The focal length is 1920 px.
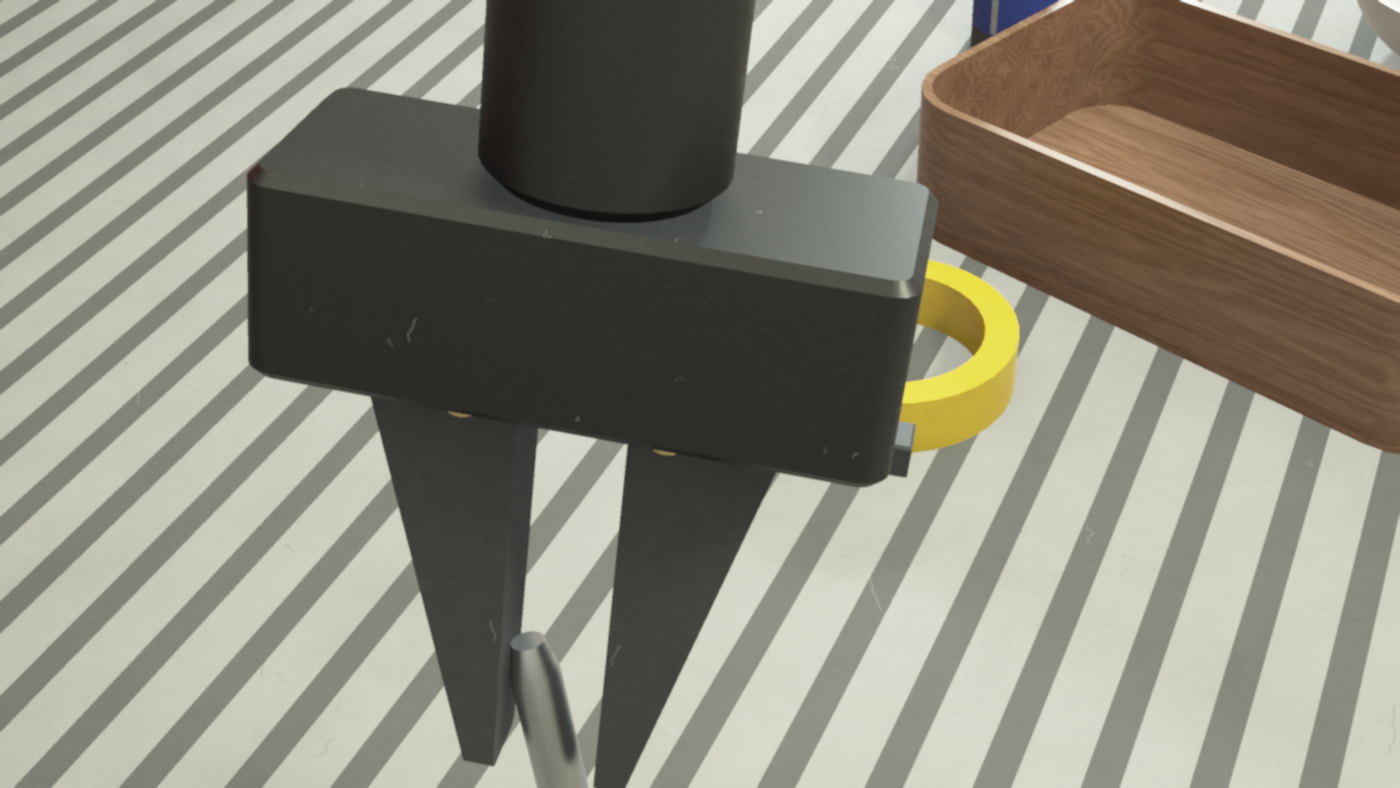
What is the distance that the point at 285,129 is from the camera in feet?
3.089

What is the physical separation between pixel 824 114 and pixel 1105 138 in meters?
0.136

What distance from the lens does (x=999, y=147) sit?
0.793m

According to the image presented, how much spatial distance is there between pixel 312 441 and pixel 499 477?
433 millimetres

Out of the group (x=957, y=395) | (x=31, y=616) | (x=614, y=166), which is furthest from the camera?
(x=957, y=395)

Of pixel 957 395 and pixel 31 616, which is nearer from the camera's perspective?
pixel 31 616

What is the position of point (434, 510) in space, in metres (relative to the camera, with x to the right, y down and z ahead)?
(-0.046, 0.020, 0.331)

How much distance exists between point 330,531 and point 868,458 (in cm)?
43.5

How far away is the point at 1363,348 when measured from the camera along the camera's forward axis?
2.316 feet

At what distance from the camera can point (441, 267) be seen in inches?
11.56

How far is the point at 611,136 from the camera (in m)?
0.280

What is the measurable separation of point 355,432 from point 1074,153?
368 millimetres

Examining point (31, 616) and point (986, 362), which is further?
point (986, 362)

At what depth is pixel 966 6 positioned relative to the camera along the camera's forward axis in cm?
103.4

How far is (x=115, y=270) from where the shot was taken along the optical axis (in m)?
0.843

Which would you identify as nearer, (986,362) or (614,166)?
(614,166)

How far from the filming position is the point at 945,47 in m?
0.996

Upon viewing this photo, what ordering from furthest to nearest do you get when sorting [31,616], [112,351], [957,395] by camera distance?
[112,351] > [957,395] > [31,616]

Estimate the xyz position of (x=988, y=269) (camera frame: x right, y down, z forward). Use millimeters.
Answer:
(125, -54, 827)

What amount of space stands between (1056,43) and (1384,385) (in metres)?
0.261

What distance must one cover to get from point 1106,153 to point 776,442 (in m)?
0.638

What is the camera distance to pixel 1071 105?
92.8 centimetres

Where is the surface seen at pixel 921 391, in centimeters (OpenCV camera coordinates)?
(8.3, -0.1, 71.8)
